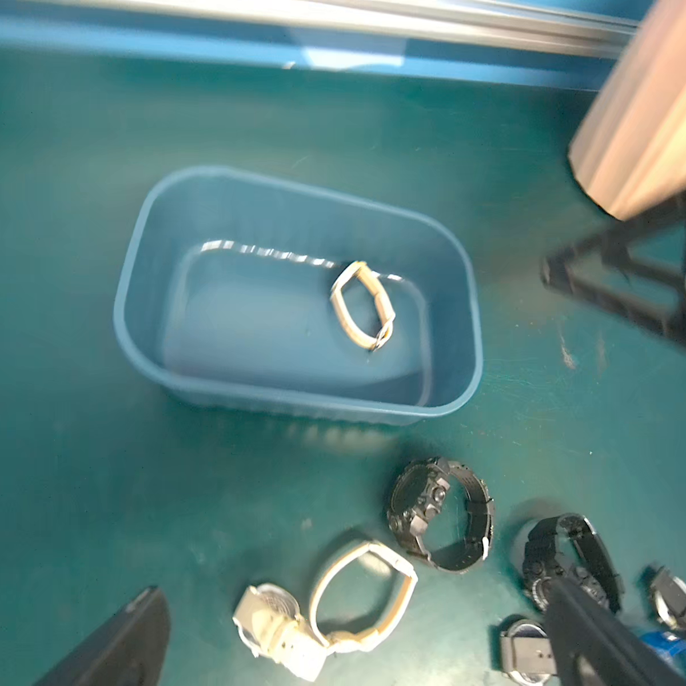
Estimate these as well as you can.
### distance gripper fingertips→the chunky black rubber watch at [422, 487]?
17.0 centimetres.

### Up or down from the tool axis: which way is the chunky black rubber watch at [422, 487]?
Down.

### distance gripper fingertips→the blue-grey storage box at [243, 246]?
28.3 centimetres.

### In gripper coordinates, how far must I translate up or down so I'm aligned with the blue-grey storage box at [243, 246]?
Up: 2.5 centimetres.

